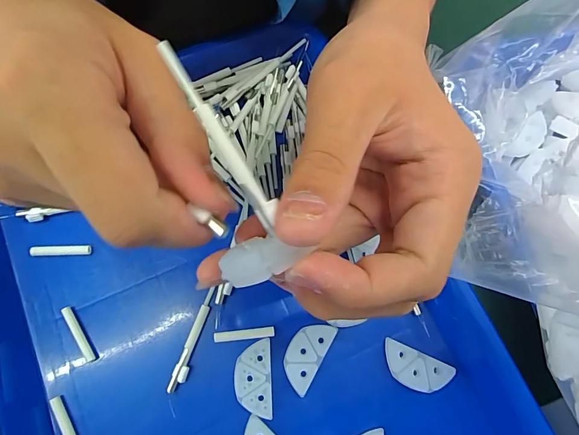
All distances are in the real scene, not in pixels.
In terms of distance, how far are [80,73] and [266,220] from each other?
0.066m

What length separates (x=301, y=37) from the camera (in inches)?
9.59

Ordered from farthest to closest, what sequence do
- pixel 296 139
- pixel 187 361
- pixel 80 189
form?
pixel 296 139 > pixel 187 361 > pixel 80 189

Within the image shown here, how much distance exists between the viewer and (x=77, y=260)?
0.730 feet

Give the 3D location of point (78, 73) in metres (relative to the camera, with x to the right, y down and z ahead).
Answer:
(-0.058, -0.040, 0.104)

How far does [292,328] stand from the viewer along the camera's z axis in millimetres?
212

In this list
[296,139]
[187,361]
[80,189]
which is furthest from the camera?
[296,139]

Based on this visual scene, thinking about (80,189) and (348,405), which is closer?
(80,189)

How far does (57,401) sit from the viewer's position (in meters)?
0.199

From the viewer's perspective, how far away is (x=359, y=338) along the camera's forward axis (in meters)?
0.214

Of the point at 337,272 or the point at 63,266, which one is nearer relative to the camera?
the point at 337,272

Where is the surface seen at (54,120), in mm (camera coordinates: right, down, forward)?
(-62, -25, 98)

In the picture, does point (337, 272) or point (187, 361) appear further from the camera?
point (187, 361)

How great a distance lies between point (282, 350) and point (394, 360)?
0.204ft

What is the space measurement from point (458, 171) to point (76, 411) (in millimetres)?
221

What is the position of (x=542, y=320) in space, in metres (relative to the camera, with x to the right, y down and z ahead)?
(0.128, 0.052, 0.190)

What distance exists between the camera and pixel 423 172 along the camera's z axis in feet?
0.422

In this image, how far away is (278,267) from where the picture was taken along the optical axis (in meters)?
0.112

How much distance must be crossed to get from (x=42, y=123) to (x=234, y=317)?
5.75 inches

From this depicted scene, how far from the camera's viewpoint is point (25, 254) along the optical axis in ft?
0.724

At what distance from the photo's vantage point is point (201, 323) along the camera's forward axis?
21.3cm

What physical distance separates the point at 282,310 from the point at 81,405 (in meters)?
0.119

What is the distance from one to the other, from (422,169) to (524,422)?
0.152 m
